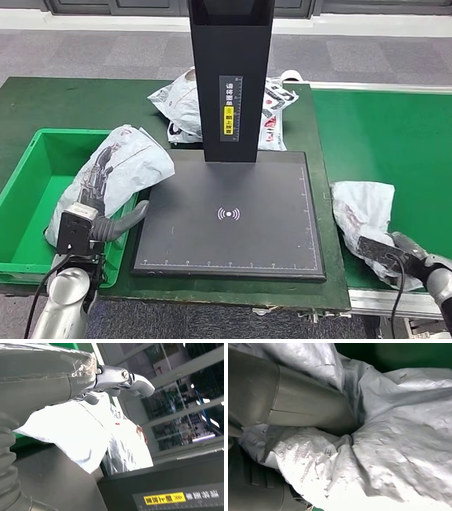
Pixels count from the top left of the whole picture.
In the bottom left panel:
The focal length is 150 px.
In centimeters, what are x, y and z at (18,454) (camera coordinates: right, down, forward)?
(-16.6, 4.8, 26.9)

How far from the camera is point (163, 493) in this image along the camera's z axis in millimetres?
350

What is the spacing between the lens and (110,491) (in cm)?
41.1

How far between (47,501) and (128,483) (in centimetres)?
19.1

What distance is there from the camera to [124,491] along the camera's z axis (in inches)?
15.50

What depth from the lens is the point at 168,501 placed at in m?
0.348

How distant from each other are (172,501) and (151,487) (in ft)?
0.184

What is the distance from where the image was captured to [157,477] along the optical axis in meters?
0.349

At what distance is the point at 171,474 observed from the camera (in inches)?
13.16

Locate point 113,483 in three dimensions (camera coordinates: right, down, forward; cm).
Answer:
(0.3, 15.1, 40.5)

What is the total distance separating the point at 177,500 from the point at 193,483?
0.057 meters

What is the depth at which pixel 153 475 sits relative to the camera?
1.156 ft

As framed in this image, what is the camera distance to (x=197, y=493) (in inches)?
12.48
